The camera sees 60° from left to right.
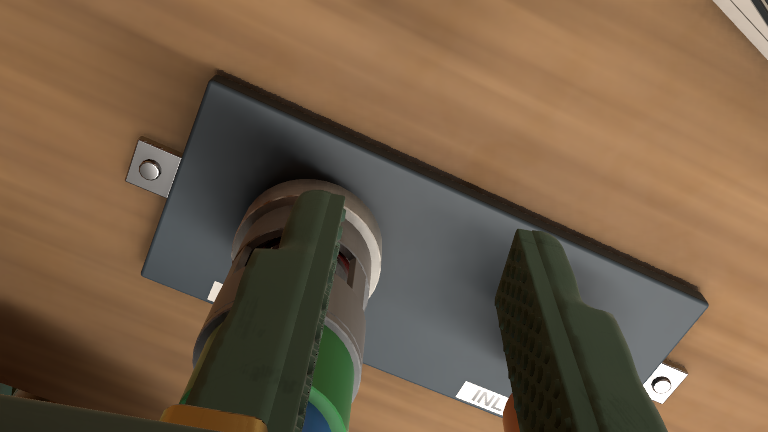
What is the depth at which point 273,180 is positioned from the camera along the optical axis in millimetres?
303

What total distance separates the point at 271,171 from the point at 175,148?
0.160 feet

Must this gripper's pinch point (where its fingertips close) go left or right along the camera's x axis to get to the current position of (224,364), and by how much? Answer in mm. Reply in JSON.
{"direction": "left", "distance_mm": 31}

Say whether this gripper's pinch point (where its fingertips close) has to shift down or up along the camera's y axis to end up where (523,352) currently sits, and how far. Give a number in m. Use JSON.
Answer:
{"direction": "down", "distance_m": 0.018}

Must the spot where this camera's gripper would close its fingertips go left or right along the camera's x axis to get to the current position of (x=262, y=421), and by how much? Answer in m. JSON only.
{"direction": "left", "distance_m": 0.023}

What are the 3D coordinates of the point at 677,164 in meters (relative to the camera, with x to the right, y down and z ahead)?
(0.135, -0.024, 0.306)

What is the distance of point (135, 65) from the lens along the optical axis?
29.4 cm

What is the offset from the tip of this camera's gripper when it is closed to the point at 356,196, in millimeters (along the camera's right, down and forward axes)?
(-21, -16, 153)

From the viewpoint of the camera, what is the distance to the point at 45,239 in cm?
33.5

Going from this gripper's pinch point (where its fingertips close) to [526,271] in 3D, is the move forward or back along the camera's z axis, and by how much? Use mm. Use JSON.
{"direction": "back", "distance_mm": 19}

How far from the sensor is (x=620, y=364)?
0.355 ft

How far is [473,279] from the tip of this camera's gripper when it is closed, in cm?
17.6

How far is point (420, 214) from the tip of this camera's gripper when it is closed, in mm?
157

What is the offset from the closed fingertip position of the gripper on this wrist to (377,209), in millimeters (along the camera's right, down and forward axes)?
(-12, -11, 156)

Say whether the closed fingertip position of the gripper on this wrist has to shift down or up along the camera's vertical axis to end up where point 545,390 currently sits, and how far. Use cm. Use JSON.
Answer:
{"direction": "down", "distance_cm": 2.1}

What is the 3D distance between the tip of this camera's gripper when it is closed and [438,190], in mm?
153

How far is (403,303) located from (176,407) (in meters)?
0.256

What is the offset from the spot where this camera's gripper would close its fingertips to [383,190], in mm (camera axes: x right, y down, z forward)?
(-9, -19, 152)

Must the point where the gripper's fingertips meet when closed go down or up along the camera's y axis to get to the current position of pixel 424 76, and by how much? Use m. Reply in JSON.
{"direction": "up", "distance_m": 0.069}

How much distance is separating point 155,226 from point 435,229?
0.455 feet
